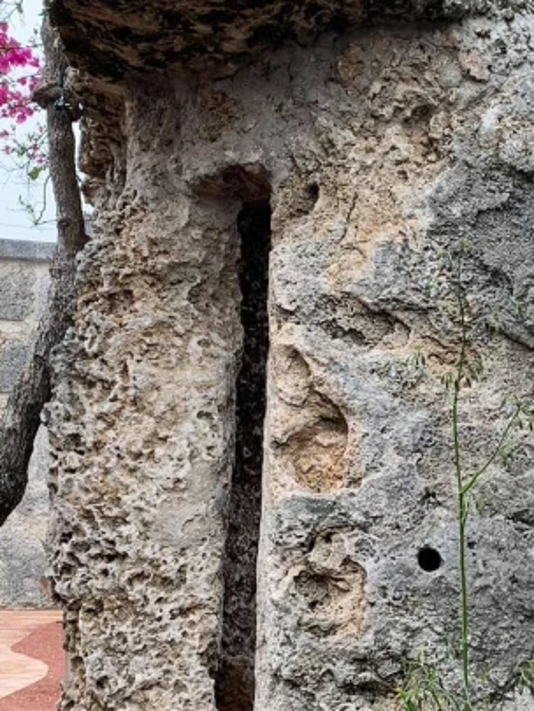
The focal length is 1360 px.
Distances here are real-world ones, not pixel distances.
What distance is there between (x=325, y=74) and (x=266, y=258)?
0.80 metres

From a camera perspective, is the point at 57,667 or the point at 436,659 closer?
the point at 436,659

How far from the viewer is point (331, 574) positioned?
3.10m

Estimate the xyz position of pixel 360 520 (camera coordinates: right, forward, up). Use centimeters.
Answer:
(21, 306, -38)

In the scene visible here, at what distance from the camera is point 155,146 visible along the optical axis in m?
3.62

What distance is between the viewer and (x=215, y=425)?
362cm

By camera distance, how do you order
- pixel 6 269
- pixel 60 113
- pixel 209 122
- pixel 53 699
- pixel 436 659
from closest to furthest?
pixel 436 659
pixel 209 122
pixel 60 113
pixel 53 699
pixel 6 269

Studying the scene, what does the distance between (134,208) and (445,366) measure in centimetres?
101

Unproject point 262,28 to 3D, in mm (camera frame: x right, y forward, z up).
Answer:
(-7, 3283, 774)

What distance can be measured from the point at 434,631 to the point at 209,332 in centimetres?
109

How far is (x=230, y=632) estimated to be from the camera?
12.8 feet

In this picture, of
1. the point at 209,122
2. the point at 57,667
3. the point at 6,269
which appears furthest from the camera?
the point at 6,269

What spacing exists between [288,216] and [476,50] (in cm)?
59

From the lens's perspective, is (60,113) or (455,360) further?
(60,113)

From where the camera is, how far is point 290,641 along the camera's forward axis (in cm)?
312

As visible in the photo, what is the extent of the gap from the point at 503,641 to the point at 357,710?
366mm

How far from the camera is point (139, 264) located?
11.9 feet

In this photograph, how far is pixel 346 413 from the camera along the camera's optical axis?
10.2ft

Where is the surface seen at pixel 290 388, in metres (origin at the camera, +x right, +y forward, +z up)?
(0.06, 3.26, -0.08)

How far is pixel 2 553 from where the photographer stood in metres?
15.5

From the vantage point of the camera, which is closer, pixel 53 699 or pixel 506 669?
pixel 506 669

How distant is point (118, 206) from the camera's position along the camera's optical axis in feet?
12.1

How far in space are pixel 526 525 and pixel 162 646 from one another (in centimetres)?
105
